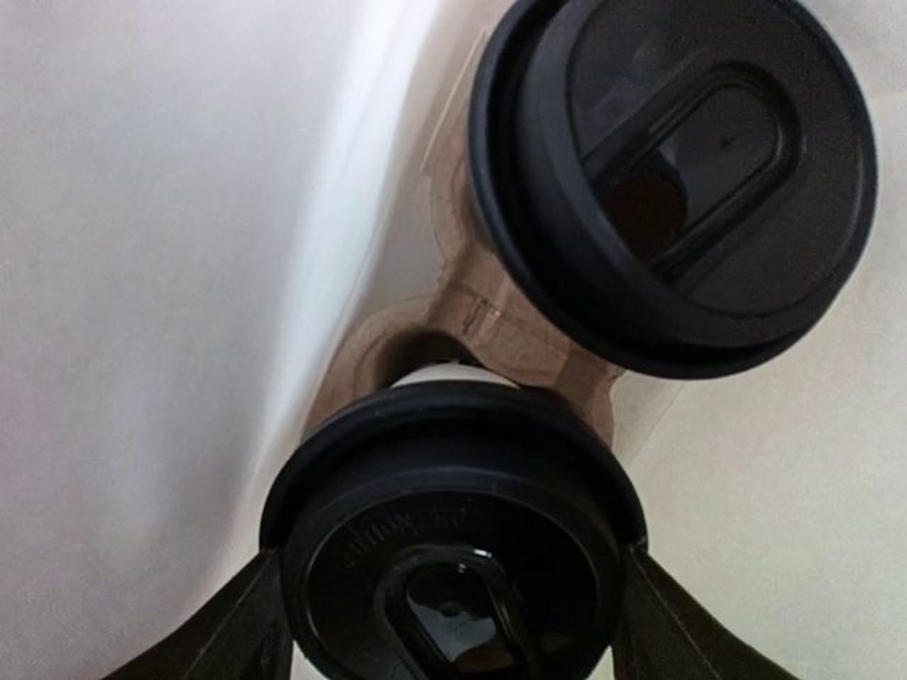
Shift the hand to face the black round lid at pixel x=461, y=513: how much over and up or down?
0.2 centimetres to the right, then 2.7 centimetres up
